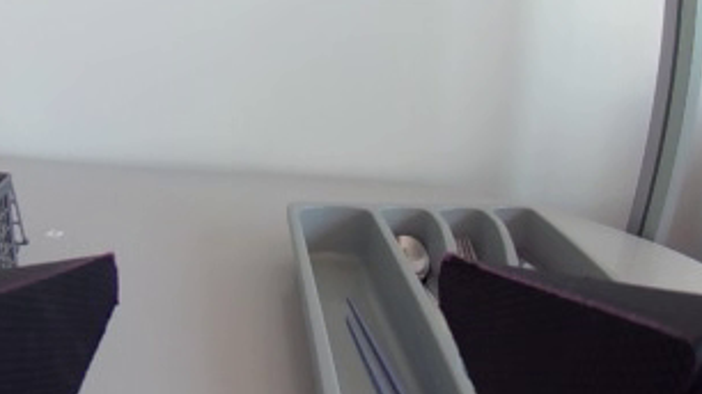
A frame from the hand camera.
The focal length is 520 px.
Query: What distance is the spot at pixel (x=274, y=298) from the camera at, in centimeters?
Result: 46.3 cm, roughly.
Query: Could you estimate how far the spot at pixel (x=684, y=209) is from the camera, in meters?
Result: It's 0.950 m away.
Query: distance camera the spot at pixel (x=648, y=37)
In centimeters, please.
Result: Its depth is about 83.2 cm.
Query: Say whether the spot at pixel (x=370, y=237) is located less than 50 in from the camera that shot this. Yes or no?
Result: yes
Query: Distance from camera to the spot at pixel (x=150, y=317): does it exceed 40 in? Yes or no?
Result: no
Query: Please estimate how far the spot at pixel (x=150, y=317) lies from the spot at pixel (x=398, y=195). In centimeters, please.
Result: Around 45.0 cm, point to point.
